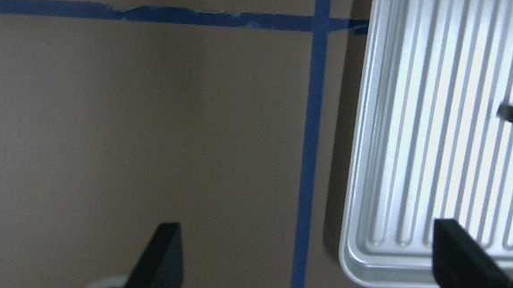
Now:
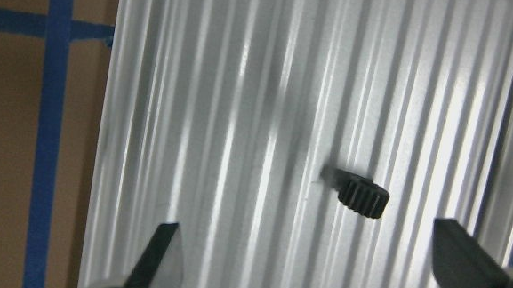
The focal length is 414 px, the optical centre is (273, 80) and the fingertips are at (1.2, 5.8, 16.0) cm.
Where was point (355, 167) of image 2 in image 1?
out of view
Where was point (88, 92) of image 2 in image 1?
[340, 66]
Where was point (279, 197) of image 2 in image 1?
[469, 127]
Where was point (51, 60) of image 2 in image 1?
[316, 47]
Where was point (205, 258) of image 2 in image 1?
[421, 172]
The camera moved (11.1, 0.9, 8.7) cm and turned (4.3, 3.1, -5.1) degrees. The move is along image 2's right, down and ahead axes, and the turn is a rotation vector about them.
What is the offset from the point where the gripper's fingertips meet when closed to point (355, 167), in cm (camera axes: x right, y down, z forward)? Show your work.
In image 1: out of view, so can't triangulate
Depth by eye ≈ 19.9 cm
Right of the camera = (x - centre x) · depth / focal length = (355 - 273) · 19.9 / 414 = 3.9 cm
Down from the camera = (y - centre y) · depth / focal length = (167 - 80) · 19.9 / 414 = 4.2 cm
Offset = (right, down, depth) - fingertips = (3.9, 4.2, 19.9) - (1.2, 5.8, 16.0) = (2.7, -1.6, 3.9) cm
Between the fingers? no
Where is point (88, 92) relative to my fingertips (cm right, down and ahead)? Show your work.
In image 1: (340, 66)
Lens distortion: small
With the camera's turn undone = (340, 66) rotated by (-4.3, -3.1, 5.1) degrees = (317, 102)
Disparity in x = 317 - 88 = 229 px
Pixels from centre = 317 - 273 = 44 px
Depth = (focal length · move right - pixels from centre · move ahead) / disparity = (414 · 11.1 - 44 · 8.7) / 229 = (4595.4 - 382.8) / 229 = 4212.6 / 229 = 18.4 cm
Right of the camera = (x - centre x) · depth / focal length = (88 - 273) · 18.4 / 414 = -8.2 cm
Down from the camera = (y - centre y) · depth / focal length = (92 - 80) · 18.4 / 414 = 0.5 cm
Offset = (right, down, depth) - fingertips = (-8.2, 0.5, 18.4) - (1.2, 5.8, 16.0) = (-9.4, -5.3, 2.4) cm
Between the fingers? no
